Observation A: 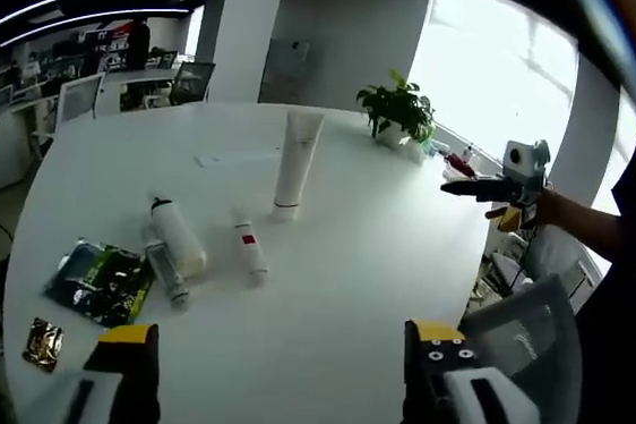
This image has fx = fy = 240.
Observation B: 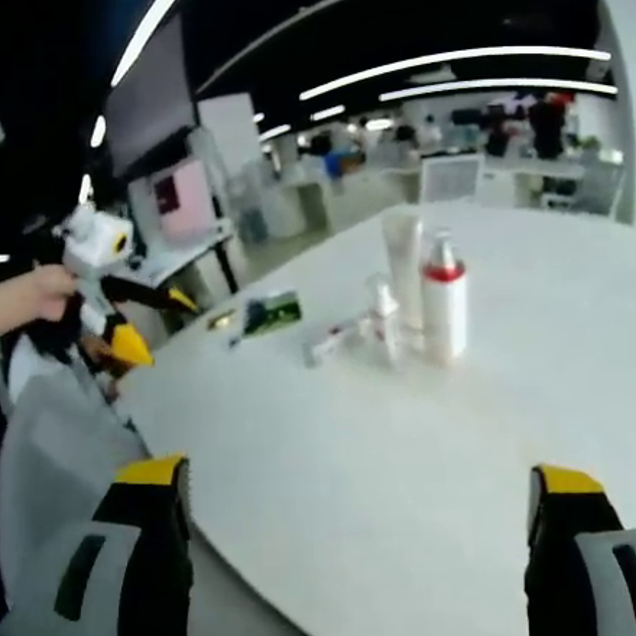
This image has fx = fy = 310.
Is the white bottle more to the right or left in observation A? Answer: Left
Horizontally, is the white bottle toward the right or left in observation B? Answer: Right
